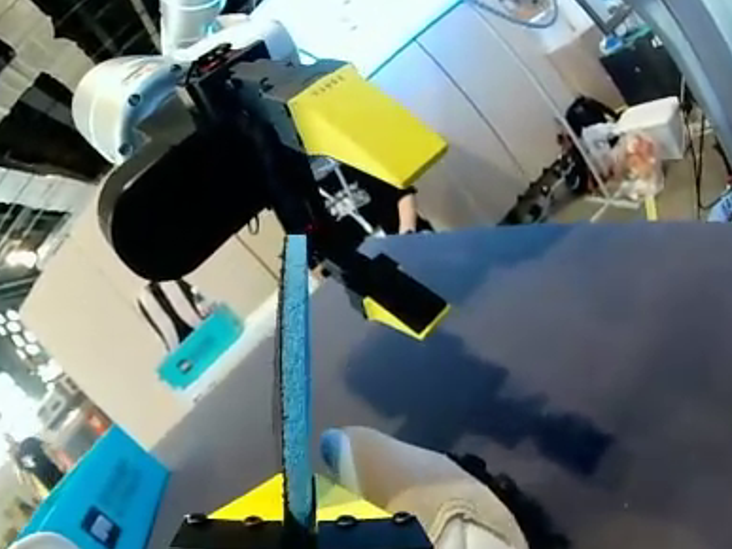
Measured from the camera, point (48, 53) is 290 centimetres away.
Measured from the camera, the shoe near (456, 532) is 9 centimetres away.
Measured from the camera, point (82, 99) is 26 centimetres away.
